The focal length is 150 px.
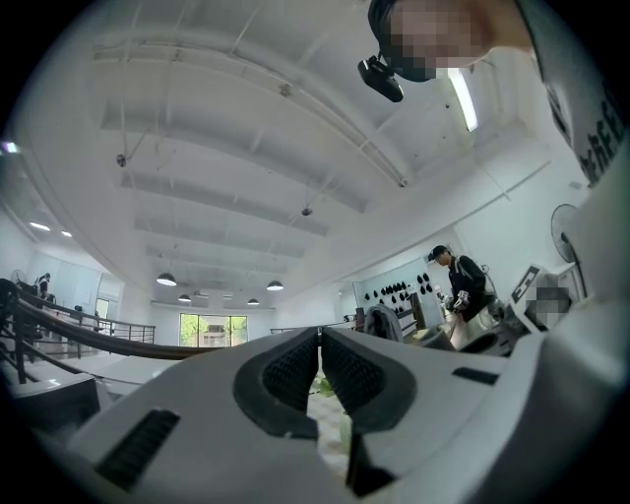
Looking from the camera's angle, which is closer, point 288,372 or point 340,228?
point 288,372

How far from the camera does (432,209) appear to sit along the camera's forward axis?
236.9cm

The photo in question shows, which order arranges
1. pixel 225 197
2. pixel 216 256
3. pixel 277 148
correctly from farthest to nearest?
pixel 216 256 > pixel 225 197 > pixel 277 148

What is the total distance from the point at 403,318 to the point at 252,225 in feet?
12.659

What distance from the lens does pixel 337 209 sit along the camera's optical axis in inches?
141.61

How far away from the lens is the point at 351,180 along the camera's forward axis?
9.356 feet

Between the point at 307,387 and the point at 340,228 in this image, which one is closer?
the point at 307,387

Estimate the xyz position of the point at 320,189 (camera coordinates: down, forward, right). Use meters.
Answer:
(-1.233, 2.805, 0.085)

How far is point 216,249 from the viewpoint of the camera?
405.0cm

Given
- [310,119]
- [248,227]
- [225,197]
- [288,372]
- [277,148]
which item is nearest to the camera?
[288,372]

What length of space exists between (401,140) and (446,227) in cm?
175.6

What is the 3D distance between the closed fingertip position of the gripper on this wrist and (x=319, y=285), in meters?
4.564

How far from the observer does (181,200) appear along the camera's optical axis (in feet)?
8.093

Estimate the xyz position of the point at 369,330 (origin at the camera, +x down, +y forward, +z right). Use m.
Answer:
(0.520, 0.880, 0.352)

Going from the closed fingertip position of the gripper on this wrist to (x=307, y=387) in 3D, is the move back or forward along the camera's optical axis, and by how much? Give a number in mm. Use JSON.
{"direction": "back", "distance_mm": 30}

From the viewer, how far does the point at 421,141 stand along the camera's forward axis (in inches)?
74.49

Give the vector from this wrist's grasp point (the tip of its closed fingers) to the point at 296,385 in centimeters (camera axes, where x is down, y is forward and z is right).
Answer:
(2.7, -3.9, -2.0)

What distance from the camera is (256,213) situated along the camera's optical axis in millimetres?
3286

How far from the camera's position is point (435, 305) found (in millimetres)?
3289

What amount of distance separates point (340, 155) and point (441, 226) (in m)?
2.248

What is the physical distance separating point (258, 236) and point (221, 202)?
4.748ft

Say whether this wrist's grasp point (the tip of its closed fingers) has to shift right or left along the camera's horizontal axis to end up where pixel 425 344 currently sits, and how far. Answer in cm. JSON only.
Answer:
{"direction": "right", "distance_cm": 14.3}

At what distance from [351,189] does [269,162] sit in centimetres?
180.8

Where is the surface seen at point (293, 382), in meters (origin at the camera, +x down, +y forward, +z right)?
(0.077, 0.070, -0.013)

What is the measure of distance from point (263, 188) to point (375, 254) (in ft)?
9.213

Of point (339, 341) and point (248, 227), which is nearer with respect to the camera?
point (339, 341)

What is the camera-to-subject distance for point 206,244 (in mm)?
3773
